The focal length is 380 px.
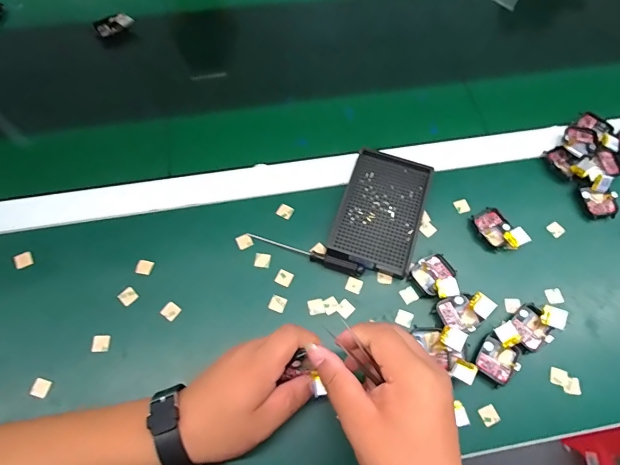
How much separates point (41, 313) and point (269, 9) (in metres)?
0.522

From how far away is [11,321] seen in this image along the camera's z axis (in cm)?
39.6

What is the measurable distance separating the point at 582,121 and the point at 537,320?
283 millimetres

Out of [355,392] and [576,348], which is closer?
[355,392]

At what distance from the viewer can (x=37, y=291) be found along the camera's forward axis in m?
0.407

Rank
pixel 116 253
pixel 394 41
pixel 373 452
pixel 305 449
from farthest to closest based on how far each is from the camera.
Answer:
pixel 394 41
pixel 116 253
pixel 305 449
pixel 373 452

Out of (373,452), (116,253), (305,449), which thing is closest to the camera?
(373,452)

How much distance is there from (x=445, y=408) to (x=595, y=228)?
0.324m

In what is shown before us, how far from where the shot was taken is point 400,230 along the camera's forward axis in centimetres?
42.4

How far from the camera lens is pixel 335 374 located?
0.916 ft

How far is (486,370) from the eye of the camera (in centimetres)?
37.4

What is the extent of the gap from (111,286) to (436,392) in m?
0.336

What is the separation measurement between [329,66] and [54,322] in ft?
1.848

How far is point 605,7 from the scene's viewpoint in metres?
1.080

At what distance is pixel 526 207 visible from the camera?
45.4 cm

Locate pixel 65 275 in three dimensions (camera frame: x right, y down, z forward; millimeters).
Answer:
(-264, 47, 414)

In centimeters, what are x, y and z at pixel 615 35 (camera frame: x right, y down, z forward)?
(88.1, -56.7, 110.5)

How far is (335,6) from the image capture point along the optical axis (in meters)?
0.594

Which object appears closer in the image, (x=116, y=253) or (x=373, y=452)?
(x=373, y=452)

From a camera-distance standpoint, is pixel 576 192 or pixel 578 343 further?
pixel 576 192

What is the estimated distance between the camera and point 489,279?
16.46 inches

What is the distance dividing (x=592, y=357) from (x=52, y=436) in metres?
0.501

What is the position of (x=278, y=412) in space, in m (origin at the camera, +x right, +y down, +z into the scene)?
(-0.025, 0.143, 0.304)
